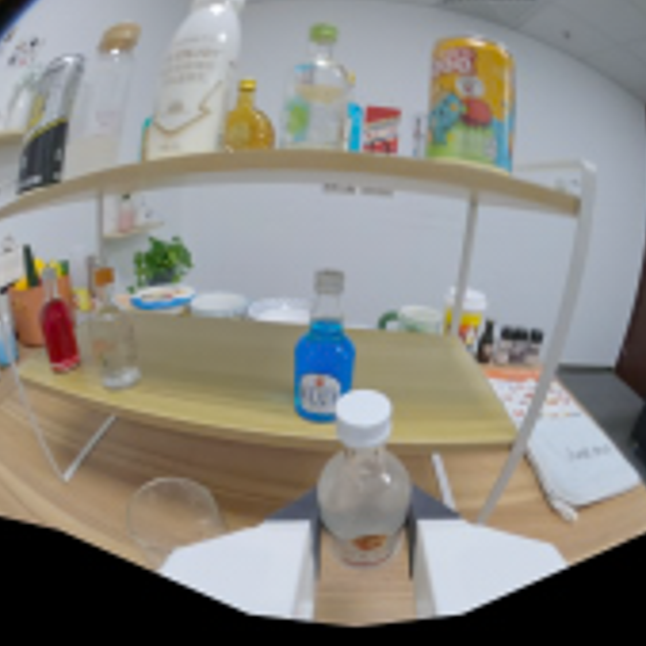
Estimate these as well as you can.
Prompt: Say the depth of the spot at pixel column 215, row 288. I need it in cm. Just the number.
Response: 214.2

Prompt: What depth would a depth sensor at the camera report for the white cap at column 365, row 418 (cm)? Just the number. Write "n/a" for anything that's not in the picture.
Response: 8.9

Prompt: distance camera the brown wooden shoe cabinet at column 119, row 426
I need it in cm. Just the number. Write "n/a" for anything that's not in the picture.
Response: n/a

Prompt: The spot at pixel column 342, row 242 — depth (cm)? Just the number.
Response: 197.2

